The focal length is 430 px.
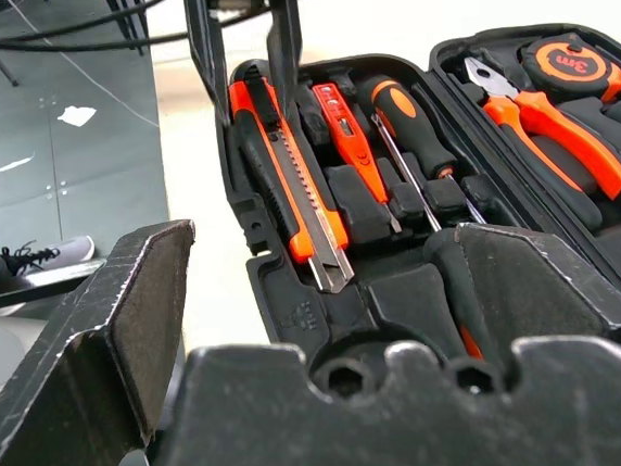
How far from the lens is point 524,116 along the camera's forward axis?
27.3cm

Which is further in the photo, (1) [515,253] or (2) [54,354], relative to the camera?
(1) [515,253]

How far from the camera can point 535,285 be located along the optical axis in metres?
0.074

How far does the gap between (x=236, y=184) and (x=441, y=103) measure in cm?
13.9

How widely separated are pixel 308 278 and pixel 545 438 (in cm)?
16.6

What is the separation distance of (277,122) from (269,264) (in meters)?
0.095

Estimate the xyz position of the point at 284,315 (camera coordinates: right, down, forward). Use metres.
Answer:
(-0.011, 0.036, 0.189)

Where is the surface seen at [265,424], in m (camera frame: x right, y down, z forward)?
(-0.005, 0.020, 0.045)

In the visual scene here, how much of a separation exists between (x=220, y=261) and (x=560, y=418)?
0.713 ft

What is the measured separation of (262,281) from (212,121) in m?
0.176

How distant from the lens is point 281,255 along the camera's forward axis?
203 mm

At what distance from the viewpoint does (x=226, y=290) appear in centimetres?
23.8

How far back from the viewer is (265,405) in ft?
0.154

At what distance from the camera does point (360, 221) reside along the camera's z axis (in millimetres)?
220

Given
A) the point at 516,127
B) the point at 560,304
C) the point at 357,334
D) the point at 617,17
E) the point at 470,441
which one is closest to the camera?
the point at 470,441

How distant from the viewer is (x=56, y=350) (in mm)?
56

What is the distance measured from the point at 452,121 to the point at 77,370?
0.253 m

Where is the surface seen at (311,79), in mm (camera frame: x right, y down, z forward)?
(0, -105, 292)

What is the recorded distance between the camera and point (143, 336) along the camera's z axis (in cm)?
6.8

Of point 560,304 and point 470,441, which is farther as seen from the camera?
point 560,304

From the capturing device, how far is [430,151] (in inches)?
9.88

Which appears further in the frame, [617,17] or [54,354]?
[617,17]

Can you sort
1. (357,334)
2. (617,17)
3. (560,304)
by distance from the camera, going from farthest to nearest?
(617,17)
(357,334)
(560,304)
